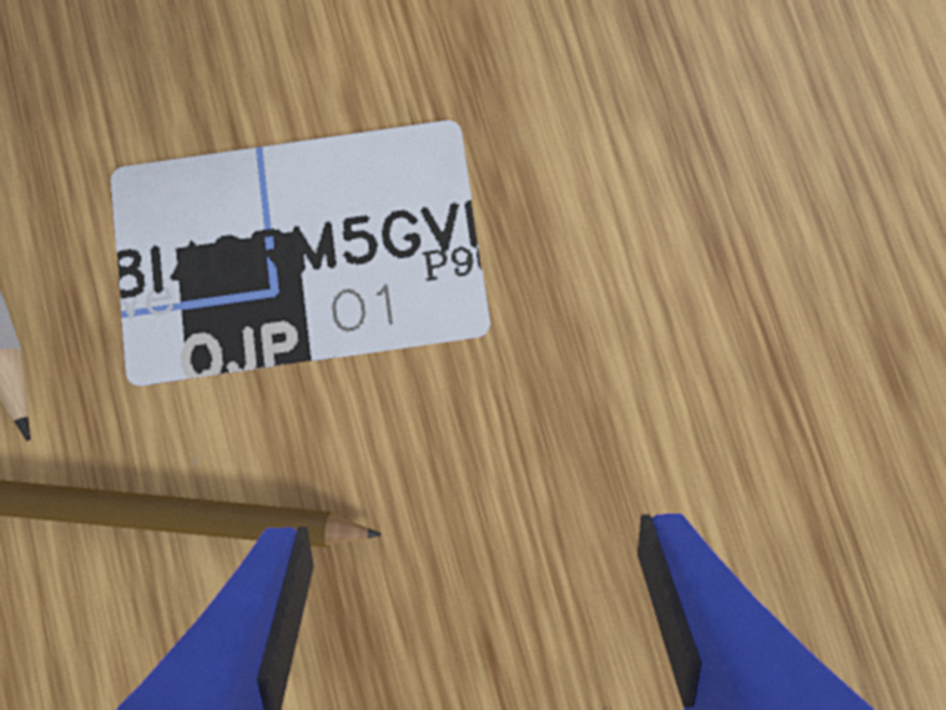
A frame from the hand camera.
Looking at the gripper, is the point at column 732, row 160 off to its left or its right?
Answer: right
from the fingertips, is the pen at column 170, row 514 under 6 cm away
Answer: no
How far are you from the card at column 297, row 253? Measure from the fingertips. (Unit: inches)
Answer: 4.2 in
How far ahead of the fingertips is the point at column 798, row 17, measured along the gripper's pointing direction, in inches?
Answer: 5.2 in
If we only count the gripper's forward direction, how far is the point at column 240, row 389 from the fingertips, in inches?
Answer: 3.2 in
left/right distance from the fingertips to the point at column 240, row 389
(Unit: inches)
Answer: left: 2.1 in
